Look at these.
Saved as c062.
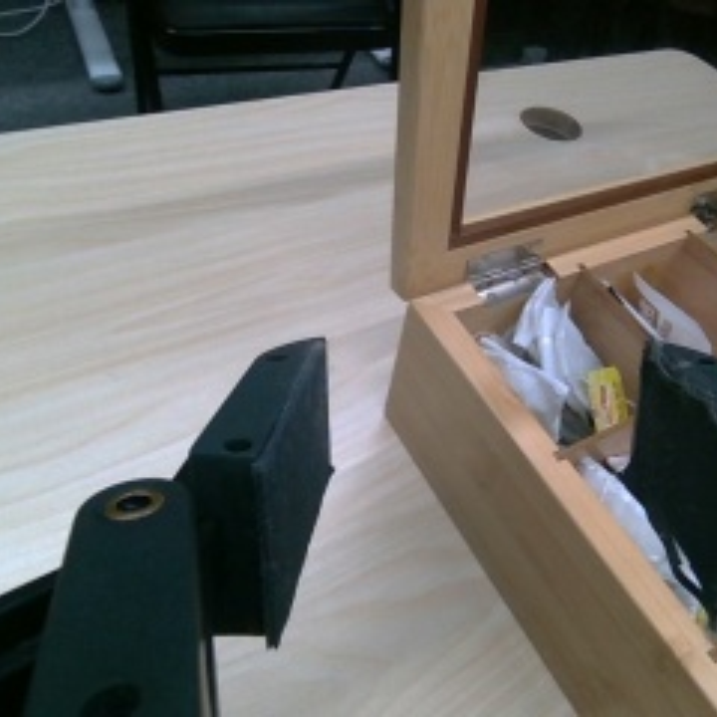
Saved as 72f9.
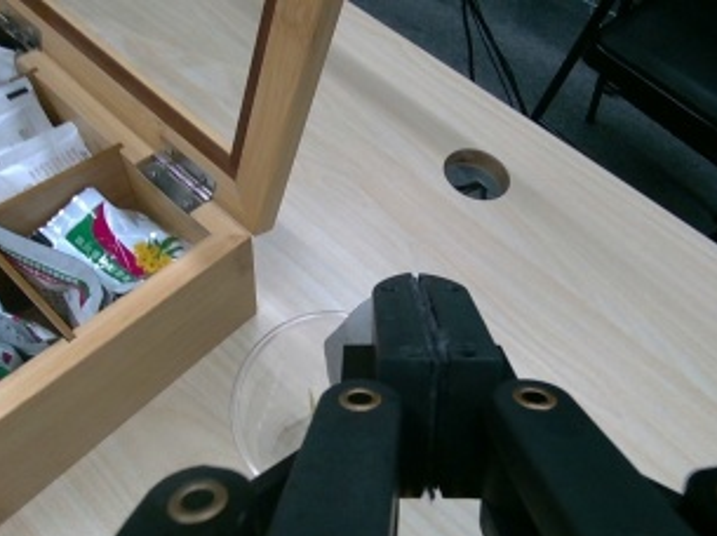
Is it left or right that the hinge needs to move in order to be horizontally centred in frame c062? left
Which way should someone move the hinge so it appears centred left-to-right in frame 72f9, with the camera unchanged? right
